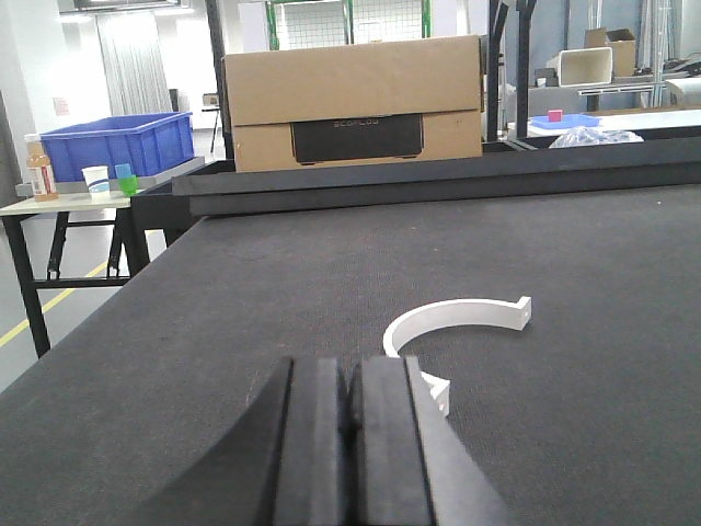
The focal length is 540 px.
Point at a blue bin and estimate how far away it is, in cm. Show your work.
Location: (154, 141)
Edge pixels: (46, 153), (192, 141)
Size in the image = √((192 - 46)² + (153 - 141)²) = 146 px
Physical size ≈ 45.3 cm
Distance from the camera = focal length · physical size / size in the image = 540 · 45.3 / 146 = 167.5 cm
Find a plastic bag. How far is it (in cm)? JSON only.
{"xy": [581, 136], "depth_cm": 172.6}
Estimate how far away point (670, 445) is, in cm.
34.2
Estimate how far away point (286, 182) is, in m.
0.994
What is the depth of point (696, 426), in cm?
35.6
